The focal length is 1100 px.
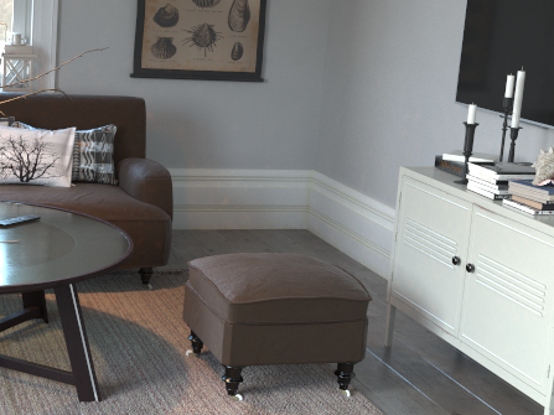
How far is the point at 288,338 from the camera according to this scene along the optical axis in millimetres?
3842

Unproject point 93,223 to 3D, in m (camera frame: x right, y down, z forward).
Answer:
(-0.71, 0.06, 4.24)

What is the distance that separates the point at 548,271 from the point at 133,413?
143 centimetres

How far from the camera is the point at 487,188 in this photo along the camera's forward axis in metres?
3.99

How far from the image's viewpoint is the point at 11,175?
5025mm

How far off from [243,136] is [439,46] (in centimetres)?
155

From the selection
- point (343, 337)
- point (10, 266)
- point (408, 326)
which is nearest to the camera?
point (10, 266)

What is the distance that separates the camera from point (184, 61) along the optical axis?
6.16 metres

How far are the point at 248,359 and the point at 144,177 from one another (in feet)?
5.04

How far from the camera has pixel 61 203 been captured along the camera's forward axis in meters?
4.84

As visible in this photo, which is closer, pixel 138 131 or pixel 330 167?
pixel 138 131

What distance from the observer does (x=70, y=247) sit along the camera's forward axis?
12.7ft

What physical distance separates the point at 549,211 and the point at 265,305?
100 centimetres

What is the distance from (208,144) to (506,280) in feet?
9.45

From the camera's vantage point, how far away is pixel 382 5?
5797 mm

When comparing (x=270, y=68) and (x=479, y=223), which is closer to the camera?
(x=479, y=223)

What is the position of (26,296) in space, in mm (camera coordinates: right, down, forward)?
(-1029, 368, 4462)

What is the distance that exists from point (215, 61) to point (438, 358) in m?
2.43

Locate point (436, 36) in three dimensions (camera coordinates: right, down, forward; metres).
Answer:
(0.75, -0.81, 5.27)

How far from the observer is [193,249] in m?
5.93

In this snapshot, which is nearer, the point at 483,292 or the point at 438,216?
the point at 483,292

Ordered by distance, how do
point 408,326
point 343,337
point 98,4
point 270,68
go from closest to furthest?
point 343,337
point 408,326
point 98,4
point 270,68

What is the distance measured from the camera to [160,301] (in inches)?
194
